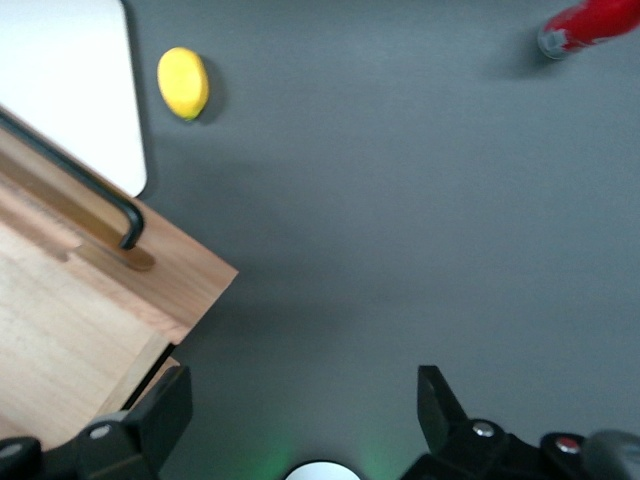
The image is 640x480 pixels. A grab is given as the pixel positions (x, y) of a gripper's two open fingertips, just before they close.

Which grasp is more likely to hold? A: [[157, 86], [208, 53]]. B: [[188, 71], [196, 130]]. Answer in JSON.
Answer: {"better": "A", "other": "finger_hits_object"}

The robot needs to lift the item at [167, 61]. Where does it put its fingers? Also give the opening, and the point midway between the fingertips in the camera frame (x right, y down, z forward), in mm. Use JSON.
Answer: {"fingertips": [[167, 109], [214, 64]], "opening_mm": 86, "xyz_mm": [-174, -199, 498]}

